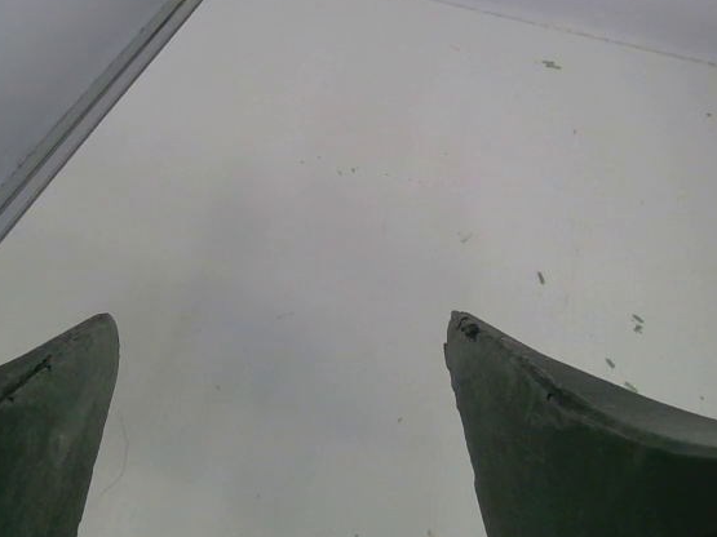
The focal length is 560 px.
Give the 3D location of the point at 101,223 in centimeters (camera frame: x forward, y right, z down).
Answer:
(29.7, -14.6, -2.5)

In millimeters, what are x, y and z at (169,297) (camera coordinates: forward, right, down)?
(277, -98, 15)

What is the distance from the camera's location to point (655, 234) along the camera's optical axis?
0.357 m

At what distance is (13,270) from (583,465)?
28.4 cm

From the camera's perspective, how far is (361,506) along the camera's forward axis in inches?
9.21

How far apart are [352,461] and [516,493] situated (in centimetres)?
14.4

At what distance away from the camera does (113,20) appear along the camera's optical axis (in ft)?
1.327

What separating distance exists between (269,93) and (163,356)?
0.213 metres

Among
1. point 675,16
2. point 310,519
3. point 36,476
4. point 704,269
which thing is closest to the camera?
point 36,476

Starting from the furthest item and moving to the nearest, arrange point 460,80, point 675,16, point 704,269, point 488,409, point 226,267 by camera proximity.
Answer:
1. point 675,16
2. point 460,80
3. point 704,269
4. point 226,267
5. point 488,409

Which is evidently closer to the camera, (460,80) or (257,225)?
(257,225)

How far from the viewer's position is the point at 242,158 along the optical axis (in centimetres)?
34.4

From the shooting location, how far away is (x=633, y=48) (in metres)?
0.484

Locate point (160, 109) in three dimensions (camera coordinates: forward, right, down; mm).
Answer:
(361, -134, -108)

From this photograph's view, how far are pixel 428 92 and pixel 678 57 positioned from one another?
0.737ft

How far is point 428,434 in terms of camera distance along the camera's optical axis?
25.8 centimetres

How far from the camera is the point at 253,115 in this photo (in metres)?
0.370

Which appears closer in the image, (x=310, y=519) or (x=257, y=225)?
(x=310, y=519)

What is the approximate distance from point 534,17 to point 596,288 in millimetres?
277

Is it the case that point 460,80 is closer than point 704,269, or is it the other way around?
point 704,269

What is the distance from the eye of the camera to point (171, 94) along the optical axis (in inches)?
14.58

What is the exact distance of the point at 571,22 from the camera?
1.590 feet

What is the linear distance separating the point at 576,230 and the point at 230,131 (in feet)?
0.735
